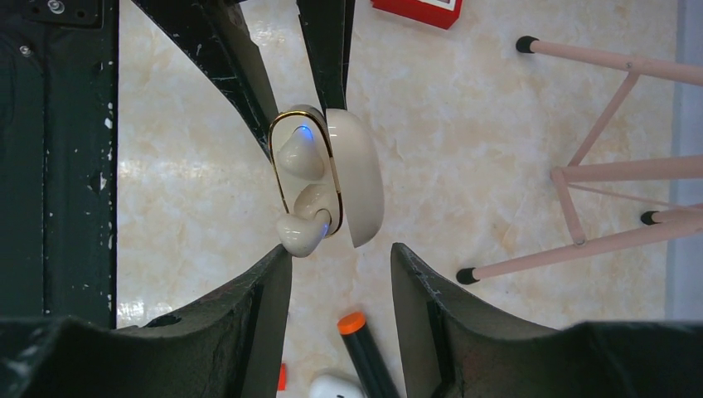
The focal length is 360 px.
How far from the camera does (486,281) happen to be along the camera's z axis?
17.77 inches

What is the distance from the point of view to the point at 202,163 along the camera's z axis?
39.2cm

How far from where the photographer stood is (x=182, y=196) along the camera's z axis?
1.277 feet

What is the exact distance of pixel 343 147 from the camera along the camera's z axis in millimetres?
117

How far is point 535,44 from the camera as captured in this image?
1.375ft

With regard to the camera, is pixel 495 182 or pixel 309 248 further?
pixel 495 182

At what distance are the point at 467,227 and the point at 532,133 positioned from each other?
149 millimetres

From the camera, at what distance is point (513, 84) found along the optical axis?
45.0 centimetres

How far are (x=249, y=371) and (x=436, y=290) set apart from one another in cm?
4.9

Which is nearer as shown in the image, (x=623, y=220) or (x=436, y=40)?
(x=436, y=40)

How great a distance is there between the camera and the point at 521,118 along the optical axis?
1.488ft

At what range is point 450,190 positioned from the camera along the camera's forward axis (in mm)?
440

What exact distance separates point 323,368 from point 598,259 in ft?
1.277

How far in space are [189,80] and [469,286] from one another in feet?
1.335

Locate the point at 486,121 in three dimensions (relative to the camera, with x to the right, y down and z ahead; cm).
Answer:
(16.8, -10.0, 44.5)

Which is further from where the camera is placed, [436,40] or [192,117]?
[436,40]

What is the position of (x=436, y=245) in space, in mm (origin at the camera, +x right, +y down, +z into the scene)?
(104, 53, 439)
